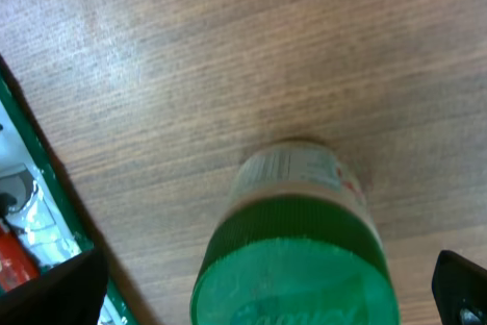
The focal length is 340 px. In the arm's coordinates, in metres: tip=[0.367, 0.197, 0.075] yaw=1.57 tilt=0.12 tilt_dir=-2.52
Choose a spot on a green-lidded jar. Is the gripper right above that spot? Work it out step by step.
Green-lidded jar: at (292, 274)
Where the gripper would land: (269, 265)
Gap right in the picture ≈ 0.007 m
Gap up in the picture ≈ -0.001 m
Picture right, in the arm's axes = (cos(yaw), sin(yaw)) = (cos(1.57), sin(1.57)) = (0.001, 1.000)
Picture up, in the arm's axes = (-sin(yaw), cos(yaw)) = (-1.000, 0.001)
Move = gap right * picture right + gap up * picture up = 0.007 * (0.001, 1.000) + (-0.001) * (-1.000, 0.001) = (0.001, 0.007) m
New position = tip + move = (0.367, 0.197) + (0.001, 0.007) = (0.368, 0.204) m
Distance to move = sqrt(0.001^2 + 0.007^2) = 0.007 m
Lined up (within 0.02 m)? 0.007 < 0.02, so yes
